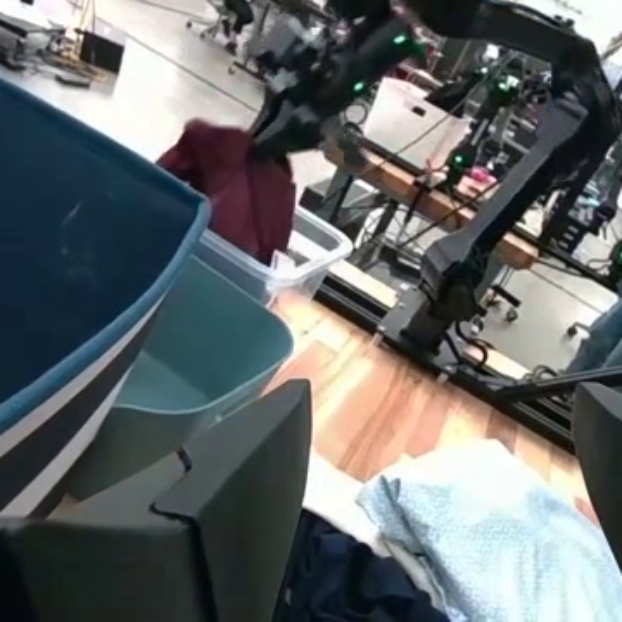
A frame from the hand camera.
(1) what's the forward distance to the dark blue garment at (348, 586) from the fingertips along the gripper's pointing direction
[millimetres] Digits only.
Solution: 226
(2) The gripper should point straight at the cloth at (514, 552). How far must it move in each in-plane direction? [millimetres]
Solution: 100 to the right / 313 down
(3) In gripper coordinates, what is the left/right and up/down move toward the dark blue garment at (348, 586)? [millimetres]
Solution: 42 to the left / 277 down
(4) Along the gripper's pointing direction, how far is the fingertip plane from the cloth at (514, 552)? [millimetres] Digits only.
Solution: 300
